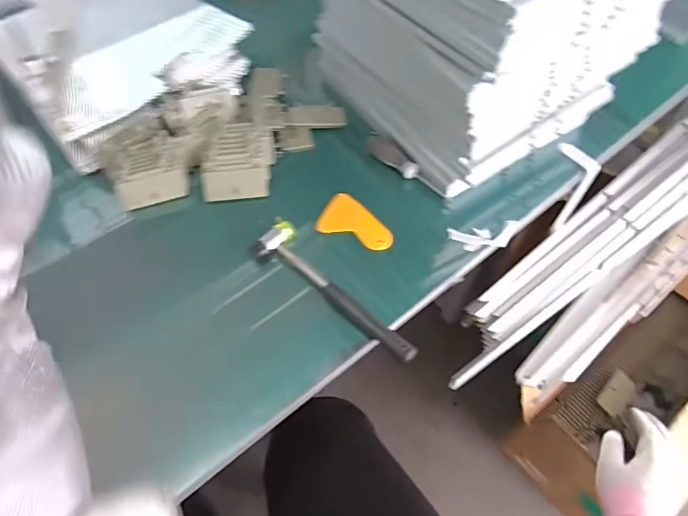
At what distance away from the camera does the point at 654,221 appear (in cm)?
84.2

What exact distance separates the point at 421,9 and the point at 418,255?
430 mm

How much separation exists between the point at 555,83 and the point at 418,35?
0.545 feet

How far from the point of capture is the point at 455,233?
63.0 centimetres

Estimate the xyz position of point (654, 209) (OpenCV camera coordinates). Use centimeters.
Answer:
(55.2, -8.7, 84.4)

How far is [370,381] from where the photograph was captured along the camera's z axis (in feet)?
3.697

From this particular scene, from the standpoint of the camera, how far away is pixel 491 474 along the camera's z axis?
1137mm

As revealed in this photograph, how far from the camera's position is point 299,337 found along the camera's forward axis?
0.773 metres

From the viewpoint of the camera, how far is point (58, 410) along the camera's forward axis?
0.436ft

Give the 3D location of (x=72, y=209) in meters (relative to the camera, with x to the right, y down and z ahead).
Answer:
(-0.695, -0.125, 1.215)

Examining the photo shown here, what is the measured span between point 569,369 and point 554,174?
299 mm

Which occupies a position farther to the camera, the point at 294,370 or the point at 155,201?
the point at 294,370

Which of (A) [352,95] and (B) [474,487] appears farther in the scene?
(B) [474,487]

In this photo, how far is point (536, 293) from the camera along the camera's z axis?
75.3 cm

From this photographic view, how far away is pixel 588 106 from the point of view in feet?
2.326

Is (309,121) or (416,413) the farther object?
(416,413)

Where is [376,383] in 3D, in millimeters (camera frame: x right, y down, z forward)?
(77, 301, 1137)

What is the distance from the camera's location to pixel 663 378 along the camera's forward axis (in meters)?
0.938

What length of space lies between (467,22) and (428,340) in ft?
2.910

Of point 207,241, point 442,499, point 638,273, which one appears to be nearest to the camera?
point 638,273

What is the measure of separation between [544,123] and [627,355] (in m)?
0.568

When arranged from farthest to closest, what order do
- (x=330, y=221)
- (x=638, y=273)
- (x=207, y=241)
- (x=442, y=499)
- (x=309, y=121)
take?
(x=442, y=499) → (x=207, y=241) → (x=638, y=273) → (x=309, y=121) → (x=330, y=221)

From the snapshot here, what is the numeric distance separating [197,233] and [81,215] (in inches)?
21.08
